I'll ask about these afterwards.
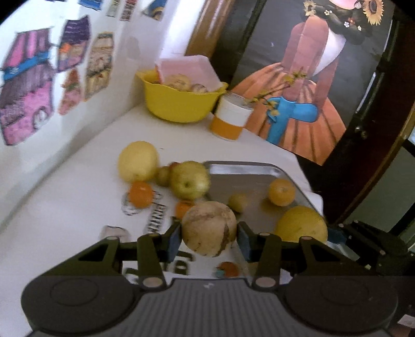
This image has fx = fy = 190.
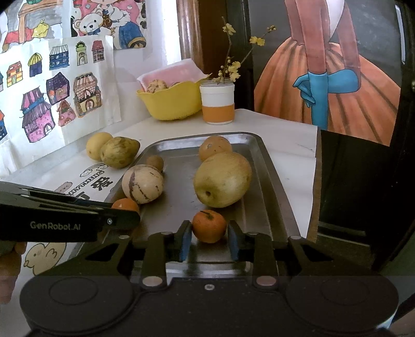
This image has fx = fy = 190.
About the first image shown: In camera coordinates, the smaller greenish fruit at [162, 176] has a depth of 25.1 cm.
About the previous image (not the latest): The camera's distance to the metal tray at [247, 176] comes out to 35.6 cm.
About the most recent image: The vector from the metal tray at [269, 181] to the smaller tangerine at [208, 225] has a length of 10.2 cm.
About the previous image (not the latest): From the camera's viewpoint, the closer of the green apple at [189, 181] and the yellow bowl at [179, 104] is the green apple.
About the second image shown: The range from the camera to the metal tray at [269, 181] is 20.7 cm.
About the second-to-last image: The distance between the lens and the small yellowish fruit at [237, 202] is 26.6 cm.
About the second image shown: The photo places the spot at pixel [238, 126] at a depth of 42.8 cm.
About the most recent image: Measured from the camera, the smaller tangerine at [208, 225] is 13.7 cm away.
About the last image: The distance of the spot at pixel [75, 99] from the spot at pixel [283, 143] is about 45.8 cm.
